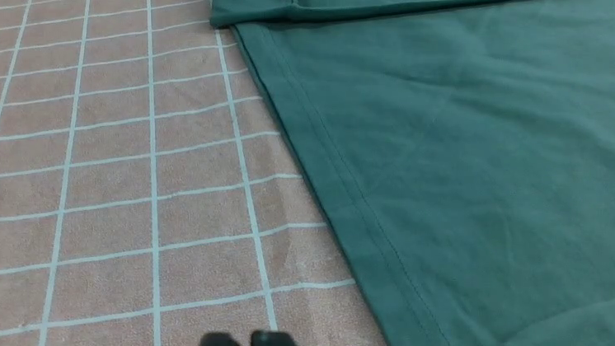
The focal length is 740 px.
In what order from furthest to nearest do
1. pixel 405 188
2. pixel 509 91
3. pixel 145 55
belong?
pixel 145 55
pixel 509 91
pixel 405 188

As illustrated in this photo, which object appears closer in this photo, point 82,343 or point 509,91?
point 82,343

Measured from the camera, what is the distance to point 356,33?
0.50m

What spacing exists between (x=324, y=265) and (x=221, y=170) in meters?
0.09

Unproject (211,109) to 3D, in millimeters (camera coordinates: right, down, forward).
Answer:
(-57, -38, 442)

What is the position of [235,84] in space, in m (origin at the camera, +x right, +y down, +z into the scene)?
(-0.045, -0.055, 0.464)

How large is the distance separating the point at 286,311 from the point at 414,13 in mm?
278

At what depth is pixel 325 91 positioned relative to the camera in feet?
1.47

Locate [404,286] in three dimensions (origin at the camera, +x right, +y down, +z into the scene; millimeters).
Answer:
(40, 48, 317)

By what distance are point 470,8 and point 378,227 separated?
0.752ft

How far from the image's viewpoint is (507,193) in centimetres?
36.4

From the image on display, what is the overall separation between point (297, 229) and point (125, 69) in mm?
204

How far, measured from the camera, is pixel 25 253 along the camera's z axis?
346 mm

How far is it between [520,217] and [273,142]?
0.444ft

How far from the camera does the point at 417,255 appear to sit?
0.33m

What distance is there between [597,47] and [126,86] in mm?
286

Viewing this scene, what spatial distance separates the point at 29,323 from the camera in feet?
1.02

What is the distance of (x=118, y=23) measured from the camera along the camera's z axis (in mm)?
546

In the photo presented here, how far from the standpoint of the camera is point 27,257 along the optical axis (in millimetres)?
343

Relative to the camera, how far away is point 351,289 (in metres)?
0.32

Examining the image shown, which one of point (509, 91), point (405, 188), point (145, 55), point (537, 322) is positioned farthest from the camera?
point (145, 55)

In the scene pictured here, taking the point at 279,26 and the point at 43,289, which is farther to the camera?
the point at 279,26

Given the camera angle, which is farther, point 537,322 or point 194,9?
point 194,9
